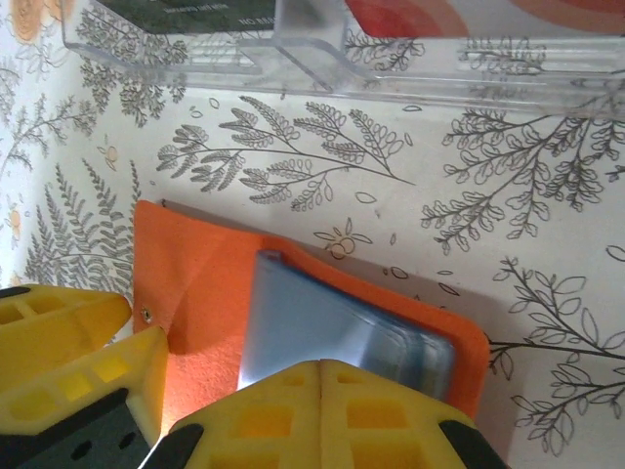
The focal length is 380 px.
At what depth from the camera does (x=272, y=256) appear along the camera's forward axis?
0.395ft

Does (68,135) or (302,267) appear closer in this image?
(302,267)

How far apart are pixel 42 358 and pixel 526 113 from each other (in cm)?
18.0

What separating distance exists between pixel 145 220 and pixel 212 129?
50mm

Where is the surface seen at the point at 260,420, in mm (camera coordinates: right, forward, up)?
(-11, 73, -36)

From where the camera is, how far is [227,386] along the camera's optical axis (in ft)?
0.467

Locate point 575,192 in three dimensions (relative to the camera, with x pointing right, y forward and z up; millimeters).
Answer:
(58, 84, 9)

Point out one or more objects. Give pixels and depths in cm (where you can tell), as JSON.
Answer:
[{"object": "open orange card holder", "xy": [205, 283], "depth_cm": 14.2}, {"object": "clear tray", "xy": [312, 73]}]

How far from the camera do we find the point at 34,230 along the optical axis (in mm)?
236

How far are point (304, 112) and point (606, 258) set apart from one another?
0.290ft

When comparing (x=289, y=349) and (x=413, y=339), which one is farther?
(x=289, y=349)

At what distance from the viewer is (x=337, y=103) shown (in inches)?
4.47

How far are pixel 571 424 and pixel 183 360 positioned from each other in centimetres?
13.1

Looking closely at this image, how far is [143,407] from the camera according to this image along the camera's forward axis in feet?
0.407

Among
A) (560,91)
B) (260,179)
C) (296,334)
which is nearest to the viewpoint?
(560,91)

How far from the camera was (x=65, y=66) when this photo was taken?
196mm

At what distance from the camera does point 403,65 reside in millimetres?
101

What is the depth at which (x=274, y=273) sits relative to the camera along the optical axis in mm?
116
